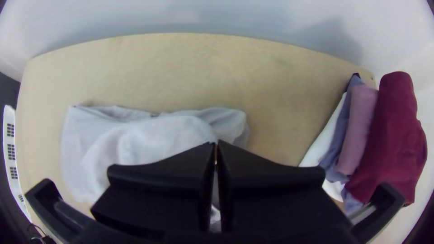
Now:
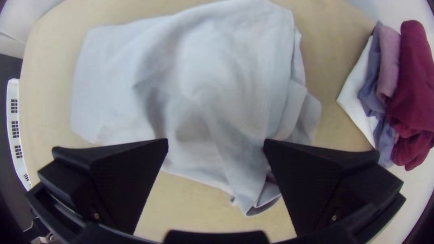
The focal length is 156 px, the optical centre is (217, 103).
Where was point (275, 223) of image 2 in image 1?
out of view
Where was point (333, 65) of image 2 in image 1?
[294, 137]
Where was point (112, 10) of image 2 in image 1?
[89, 82]
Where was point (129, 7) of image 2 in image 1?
[101, 82]
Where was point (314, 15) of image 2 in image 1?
[278, 83]
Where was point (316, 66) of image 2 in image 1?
[272, 143]
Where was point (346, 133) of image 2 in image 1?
hidden
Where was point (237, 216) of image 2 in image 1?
out of view
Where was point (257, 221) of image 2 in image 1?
out of view
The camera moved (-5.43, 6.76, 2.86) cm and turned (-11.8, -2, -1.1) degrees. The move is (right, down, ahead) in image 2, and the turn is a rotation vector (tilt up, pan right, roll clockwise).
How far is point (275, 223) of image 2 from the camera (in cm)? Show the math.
In image 1: out of view, so can't triangulate
Estimated depth: about 18.0 cm
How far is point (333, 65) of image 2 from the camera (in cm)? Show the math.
In image 1: (294, 137)
Lens distortion: too large to triangulate
Estimated depth: about 18.2 cm
